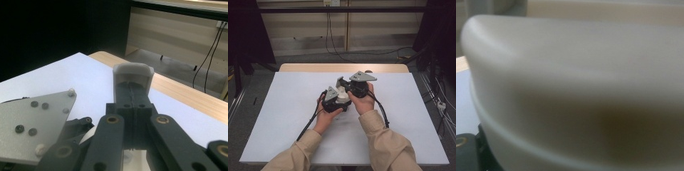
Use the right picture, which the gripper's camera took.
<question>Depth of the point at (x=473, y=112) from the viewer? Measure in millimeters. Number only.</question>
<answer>181</answer>
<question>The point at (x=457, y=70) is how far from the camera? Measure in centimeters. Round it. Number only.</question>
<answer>30</answer>
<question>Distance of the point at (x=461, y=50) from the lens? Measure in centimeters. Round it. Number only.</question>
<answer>125</answer>
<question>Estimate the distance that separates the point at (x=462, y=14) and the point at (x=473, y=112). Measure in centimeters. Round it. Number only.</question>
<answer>125</answer>
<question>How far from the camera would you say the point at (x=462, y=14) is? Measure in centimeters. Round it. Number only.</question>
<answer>117</answer>
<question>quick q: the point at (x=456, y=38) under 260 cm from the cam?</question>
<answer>Yes</answer>
